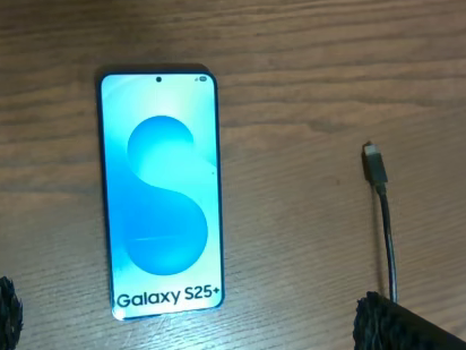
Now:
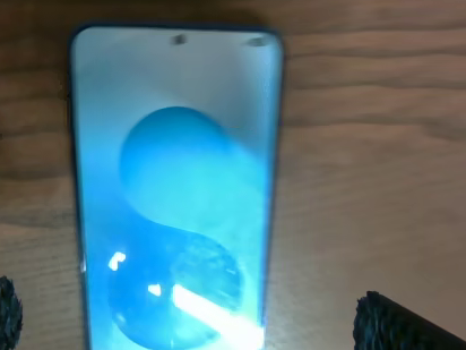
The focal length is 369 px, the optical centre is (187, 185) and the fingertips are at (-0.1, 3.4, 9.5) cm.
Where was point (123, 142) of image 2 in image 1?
[131, 137]
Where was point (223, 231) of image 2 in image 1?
[193, 191]
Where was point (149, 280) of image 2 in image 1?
[150, 226]
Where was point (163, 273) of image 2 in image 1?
[158, 220]
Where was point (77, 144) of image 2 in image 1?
[103, 139]
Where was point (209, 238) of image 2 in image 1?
[185, 195]
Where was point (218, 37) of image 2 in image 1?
[180, 77]
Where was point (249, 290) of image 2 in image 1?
[212, 232]
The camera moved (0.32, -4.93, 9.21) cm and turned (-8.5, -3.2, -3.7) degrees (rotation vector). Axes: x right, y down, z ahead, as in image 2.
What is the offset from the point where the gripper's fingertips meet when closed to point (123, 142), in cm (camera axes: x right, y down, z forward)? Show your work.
Match in image 1: (131, 137)
Lens distortion: small
Corrected for the turn = (131, 137) rotated by (8.5, 3.2, 3.7) degrees = (156, 77)
Disparity in y = 77 - 142 = -65 px
Pixels from centre = 77 - 185 = -108 px
Depth = (focal length * move down - pixels from centre * move ahead) / disparity = (369 * (-4.93) - (-108) * 9.21) / (-65) = (-1819.17 - (-994.68)) / (-65) = -824.49 / (-65) = 12.7 cm
Right of the camera = (x - centre x) * depth / focal length = (123 - 187) * 12.7 / 369 = -2.2 cm
Down from the camera = (y - centre y) * depth / focal length = (142 - 185) * 12.7 / 369 = -1.5 cm
Offset = (right, down, depth) - fingertips = (-2.2, -1.5, 12.7) - (-0.1, 3.4, 9.5) = (-2.1, -4.9, 3.2) cm
Between the fingers? no
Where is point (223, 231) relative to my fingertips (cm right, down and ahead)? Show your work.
Match in image 1: (193, 191)
Lens distortion: small
Corrected for the turn = (193, 191) rotated by (8.5, 3.2, 3.7) degrees = (215, 137)
Disparity in y = 137 - 231 = -94 px
Pixels from centre = 137 - 185 = -48 px
Depth = (focal length * move down - pixels from centre * move ahead) / disparity = (369 * (-4.93) - (-48) * 9.21) / (-94) = (-1819.17 - (-442.08)) / (-94) = -1377.09 / (-94) = 14.6 cm
Right of the camera = (x - centre x) * depth / focal length = (223 - 187) * 14.6 / 369 = 1.4 cm
Down from the camera = (y - centre y) * depth / focal length = (231 - 185) * 14.6 / 369 = 1.8 cm
Offset = (right, down, depth) - fingertips = (1.4, 1.8, 14.6) - (-0.1, 3.4, 9.5) = (1.5, -1.6, 5.1) cm
Between the fingers? no
